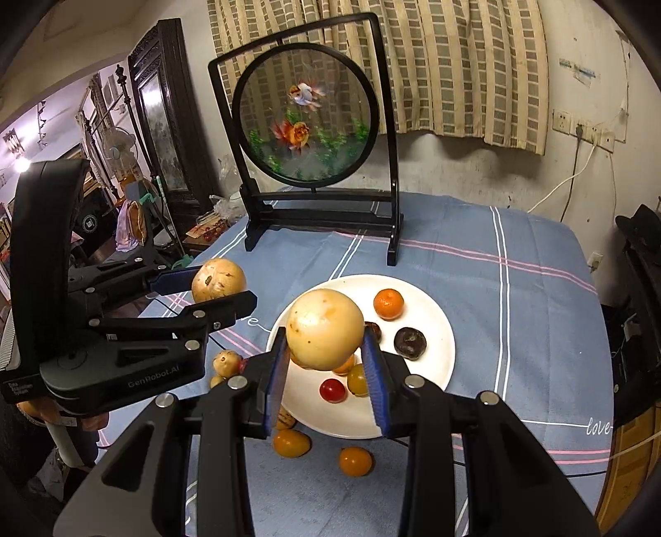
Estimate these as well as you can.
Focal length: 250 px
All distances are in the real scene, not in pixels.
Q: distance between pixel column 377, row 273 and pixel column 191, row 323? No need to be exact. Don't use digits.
Thirty-eight centimetres.

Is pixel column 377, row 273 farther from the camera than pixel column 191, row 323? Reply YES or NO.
YES.

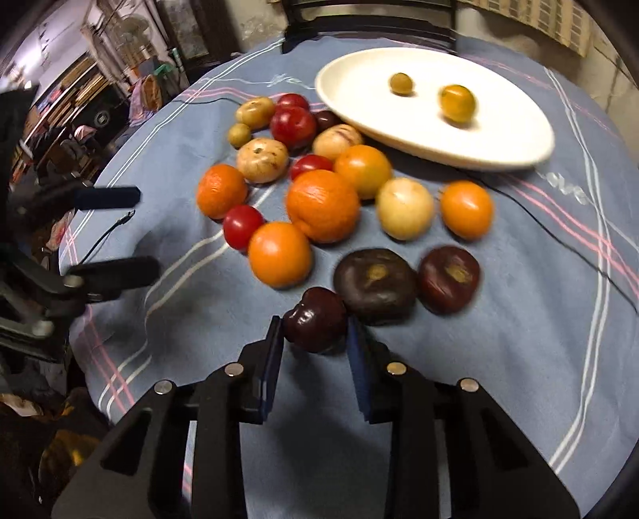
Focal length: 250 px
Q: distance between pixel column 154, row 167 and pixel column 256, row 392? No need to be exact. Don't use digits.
Thirty-two centimetres.

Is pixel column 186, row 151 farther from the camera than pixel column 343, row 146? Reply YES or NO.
YES.

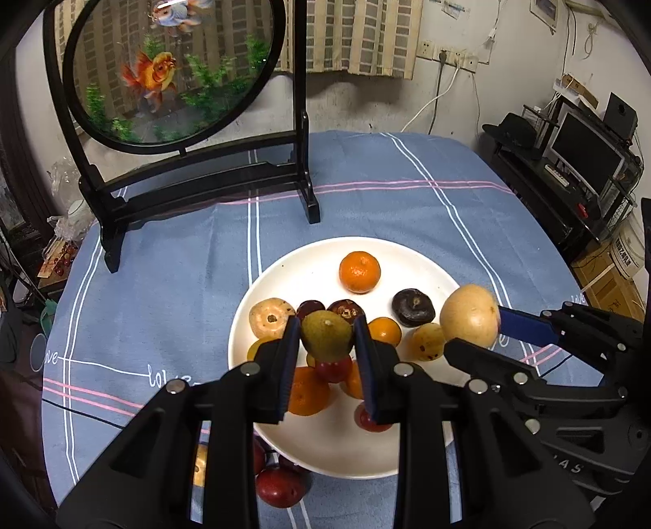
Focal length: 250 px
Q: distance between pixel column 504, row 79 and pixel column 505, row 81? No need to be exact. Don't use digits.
One centimetre.

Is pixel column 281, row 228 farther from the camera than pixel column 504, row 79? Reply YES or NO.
NO.

